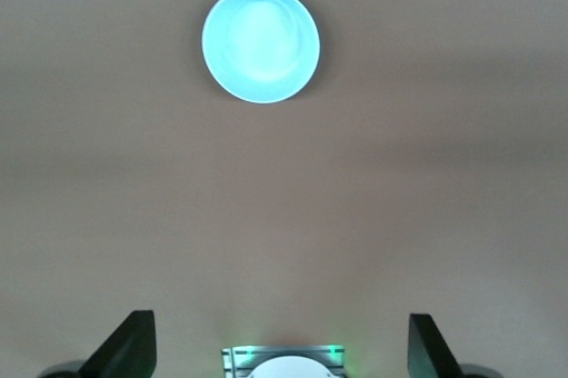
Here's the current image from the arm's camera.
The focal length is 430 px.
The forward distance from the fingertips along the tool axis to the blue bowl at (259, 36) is 13.4 inches.
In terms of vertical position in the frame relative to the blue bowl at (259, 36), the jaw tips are further down.
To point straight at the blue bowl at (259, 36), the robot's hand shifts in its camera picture up.
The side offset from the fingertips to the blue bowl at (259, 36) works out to 1.9 inches left.
